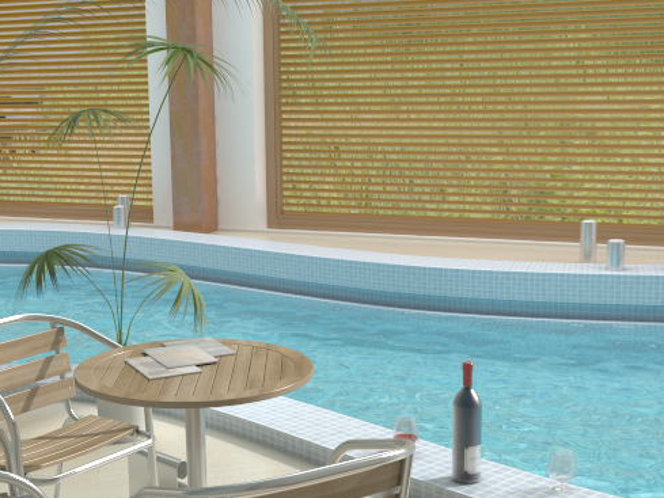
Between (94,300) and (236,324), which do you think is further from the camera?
(94,300)

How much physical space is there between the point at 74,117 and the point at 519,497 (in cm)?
230

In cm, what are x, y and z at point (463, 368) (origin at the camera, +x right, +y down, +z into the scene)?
(46, 42, 432)

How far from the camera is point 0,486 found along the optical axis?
14.8 feet

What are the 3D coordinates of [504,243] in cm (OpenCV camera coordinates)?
(137, -4, 989)

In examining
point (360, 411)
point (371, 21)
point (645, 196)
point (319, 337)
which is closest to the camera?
point (360, 411)

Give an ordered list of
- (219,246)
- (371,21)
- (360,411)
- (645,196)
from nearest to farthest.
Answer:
(360,411) → (219,246) → (371,21) → (645,196)

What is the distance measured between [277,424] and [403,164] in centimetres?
1325

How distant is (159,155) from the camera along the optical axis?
10940 mm

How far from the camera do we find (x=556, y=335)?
312 inches

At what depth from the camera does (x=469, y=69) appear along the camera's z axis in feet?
33.7

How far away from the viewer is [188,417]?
350 centimetres

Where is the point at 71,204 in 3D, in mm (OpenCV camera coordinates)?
(-2619, -456, 11942)

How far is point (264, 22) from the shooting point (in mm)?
10597

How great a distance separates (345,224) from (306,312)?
2.10m

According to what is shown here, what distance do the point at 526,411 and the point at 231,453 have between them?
6.57 feet

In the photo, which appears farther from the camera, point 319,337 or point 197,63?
point 319,337

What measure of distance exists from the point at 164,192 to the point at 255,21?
176 cm

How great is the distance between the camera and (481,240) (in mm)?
9952

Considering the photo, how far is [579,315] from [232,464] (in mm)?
4200

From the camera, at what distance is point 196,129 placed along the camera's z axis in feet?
34.2

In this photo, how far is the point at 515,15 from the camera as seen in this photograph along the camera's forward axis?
10057 mm
